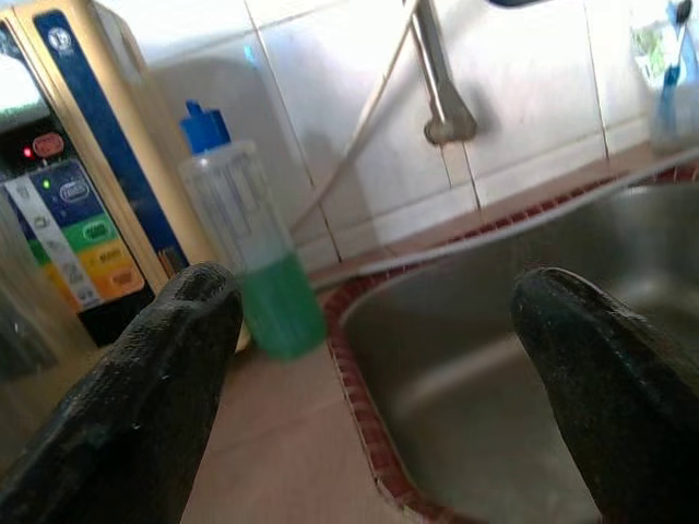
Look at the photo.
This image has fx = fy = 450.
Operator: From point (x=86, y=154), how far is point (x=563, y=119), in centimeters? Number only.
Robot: 54.3
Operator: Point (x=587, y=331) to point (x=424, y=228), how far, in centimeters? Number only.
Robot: 50.0
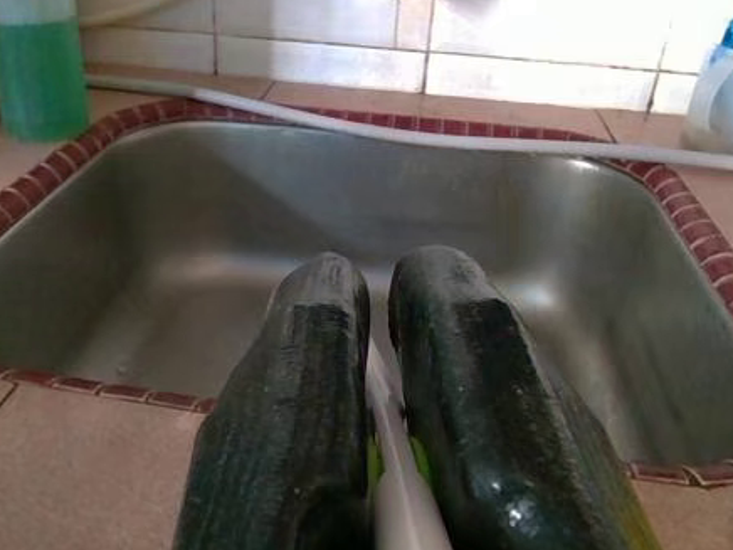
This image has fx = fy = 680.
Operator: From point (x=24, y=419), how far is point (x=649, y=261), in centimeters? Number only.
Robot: 39.0
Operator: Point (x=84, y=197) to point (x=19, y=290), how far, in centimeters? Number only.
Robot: 9.7
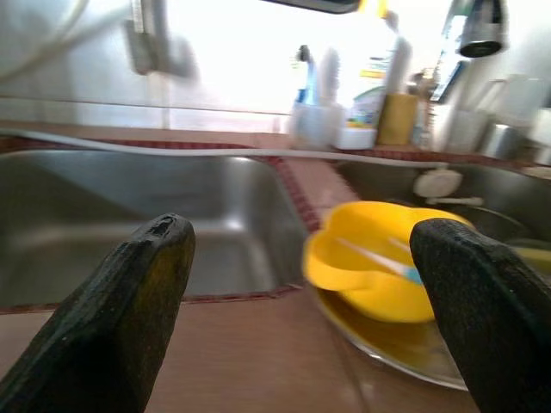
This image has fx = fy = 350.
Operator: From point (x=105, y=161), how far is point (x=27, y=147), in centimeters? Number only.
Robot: 10.2
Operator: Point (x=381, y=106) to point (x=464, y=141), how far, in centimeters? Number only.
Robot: 18.0
